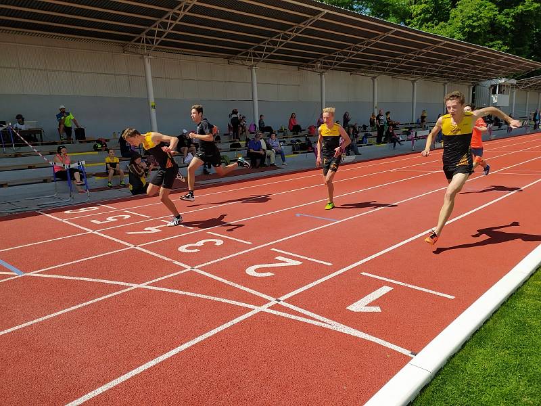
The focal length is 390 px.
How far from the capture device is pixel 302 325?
12.5 feet

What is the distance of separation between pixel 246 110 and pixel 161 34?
833 centimetres

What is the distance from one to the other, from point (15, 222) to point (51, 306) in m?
5.33

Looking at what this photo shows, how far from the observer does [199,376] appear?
10.2 ft

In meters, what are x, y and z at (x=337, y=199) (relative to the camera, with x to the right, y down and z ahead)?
(1.79, -0.10, 10.27)

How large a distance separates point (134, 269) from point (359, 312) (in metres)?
3.24

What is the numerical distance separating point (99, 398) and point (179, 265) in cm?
276

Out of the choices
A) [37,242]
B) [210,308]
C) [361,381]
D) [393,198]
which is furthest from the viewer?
[393,198]

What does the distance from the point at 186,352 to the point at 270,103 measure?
2469cm

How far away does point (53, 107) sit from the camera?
17.9 metres

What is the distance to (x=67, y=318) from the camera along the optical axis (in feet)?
13.7

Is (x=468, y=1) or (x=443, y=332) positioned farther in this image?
(x=468, y=1)

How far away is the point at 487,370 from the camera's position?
2982 mm

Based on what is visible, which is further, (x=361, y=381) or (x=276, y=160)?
(x=276, y=160)

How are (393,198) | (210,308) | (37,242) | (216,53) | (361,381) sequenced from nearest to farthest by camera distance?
(361,381)
(210,308)
(37,242)
(393,198)
(216,53)

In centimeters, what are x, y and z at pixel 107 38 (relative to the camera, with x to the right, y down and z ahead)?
(-748, -757, 1777)

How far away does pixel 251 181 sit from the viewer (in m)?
14.4

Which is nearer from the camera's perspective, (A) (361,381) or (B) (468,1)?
(A) (361,381)

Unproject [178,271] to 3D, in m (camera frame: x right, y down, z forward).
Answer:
(-1.27, 0.95, 5.36)

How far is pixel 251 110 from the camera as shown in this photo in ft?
84.2

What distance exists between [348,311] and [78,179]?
36.2 ft

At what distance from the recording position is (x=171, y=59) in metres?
21.4

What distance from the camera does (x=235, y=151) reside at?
64.5 feet
